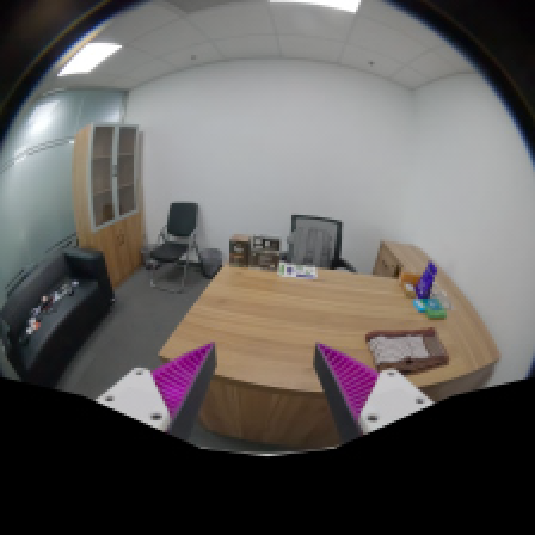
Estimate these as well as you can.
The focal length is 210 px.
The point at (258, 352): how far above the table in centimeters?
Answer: 0.0cm.
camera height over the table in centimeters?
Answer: 50.5cm.
